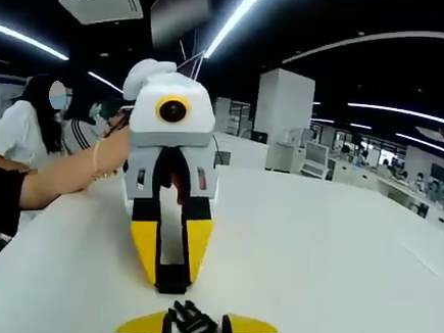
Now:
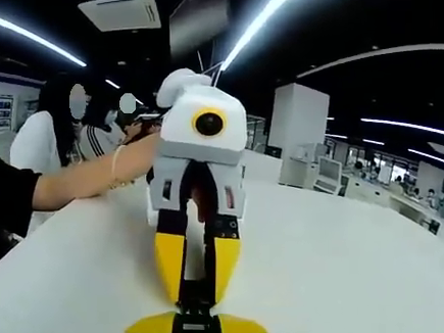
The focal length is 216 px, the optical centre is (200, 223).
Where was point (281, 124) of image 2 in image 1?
[266, 109]
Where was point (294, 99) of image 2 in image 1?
[279, 84]
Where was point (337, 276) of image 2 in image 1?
[319, 259]
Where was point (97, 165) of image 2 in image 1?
[79, 159]
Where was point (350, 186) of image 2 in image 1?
[337, 170]
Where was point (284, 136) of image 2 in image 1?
[270, 121]
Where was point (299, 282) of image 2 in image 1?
[280, 266]
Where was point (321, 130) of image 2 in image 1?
[307, 114]
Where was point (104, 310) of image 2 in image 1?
[91, 301]
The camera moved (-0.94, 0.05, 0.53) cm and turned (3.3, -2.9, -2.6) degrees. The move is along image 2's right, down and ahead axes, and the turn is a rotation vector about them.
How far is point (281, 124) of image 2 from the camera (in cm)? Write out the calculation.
Same point in image 1: (266, 109)
Lens distortion: too large to triangulate
Depth ≈ 434.0 cm
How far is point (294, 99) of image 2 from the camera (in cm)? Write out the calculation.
Same point in image 1: (279, 84)
Lens distortion: too large to triangulate
Depth ≈ 391.9 cm
